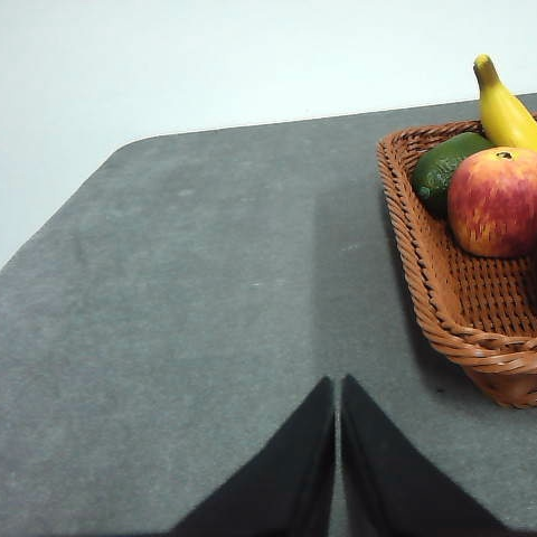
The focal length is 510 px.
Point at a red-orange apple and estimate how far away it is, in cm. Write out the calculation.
Location: (502, 189)
Endpoints: (501, 147), (501, 256)
Apparent size = 256 - 147 = 109 px
Real size ≈ 7.2 cm
Depth = focal length · real size / apparent size = 510 · 7.2 / 109 = 33.7 cm
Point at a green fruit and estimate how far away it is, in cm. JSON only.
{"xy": [435, 167], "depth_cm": 38.2}
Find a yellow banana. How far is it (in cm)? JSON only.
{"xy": [510, 125], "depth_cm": 39.2}
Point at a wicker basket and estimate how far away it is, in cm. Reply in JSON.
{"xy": [476, 302], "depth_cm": 31.5}
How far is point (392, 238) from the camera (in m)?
0.413
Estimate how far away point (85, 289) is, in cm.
39.4
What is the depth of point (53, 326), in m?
0.358
